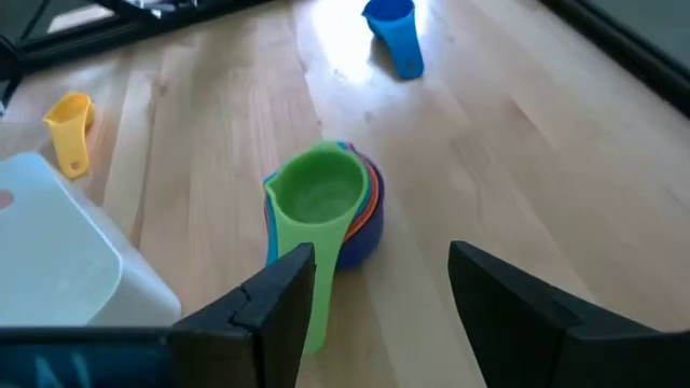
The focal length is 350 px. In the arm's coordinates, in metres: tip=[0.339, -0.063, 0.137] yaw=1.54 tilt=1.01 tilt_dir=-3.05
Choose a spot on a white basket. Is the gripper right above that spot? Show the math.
White basket: pixel (65, 268)
Going straight down, the gripper lands at: (405, 356)
Offset right in the image: about -0.288 m
Offset up in the image: about 0.078 m
Image right, in the arm's axes = (cos(yaw), sin(yaw)) = (cos(1.54), sin(1.54)) = (0.031, 1.000)
Image up, in the arm's axes = (-sin(yaw), cos(yaw)) = (-1.000, 0.031)
Move = offset right * image right + offset up * image up = -0.288 * (0.031, 1.000) + 0.078 * (-1.000, 0.031) = (-0.087, -0.286) m
Target = tip + move = (0.339, -0.063) + (-0.087, -0.286) = (0.252, -0.349) m
Distance to move = sqrt((-0.087)^2 + (-0.286)^2) = 0.299 m
Lined up (within 0.02 m)? 0.299 >= 0.02, so no
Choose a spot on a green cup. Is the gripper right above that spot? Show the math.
Green cup: pixel (322, 205)
Going straight down, the gripper lands at: (405, 356)
Offset right in the image: about -0.046 m
Offset up in the image: about 0.090 m
Image right, in the arm's axes = (cos(yaw), sin(yaw)) = (cos(1.54), sin(1.54)) = (0.031, 1.000)
Image up, in the arm's axes = (-sin(yaw), cos(yaw)) = (-1.000, 0.031)
Move = offset right * image right + offset up * image up = -0.046 * (0.031, 1.000) + 0.090 * (-1.000, 0.031) = (-0.091, -0.043) m
Target = tip + move = (0.339, -0.063) + (-0.091, -0.043) = (0.248, -0.106) m
Distance to move = sqrt((-0.091)^2 + (-0.043)^2) = 0.101 m
Lined up (within 0.02 m)? 0.101 >= 0.02, so no
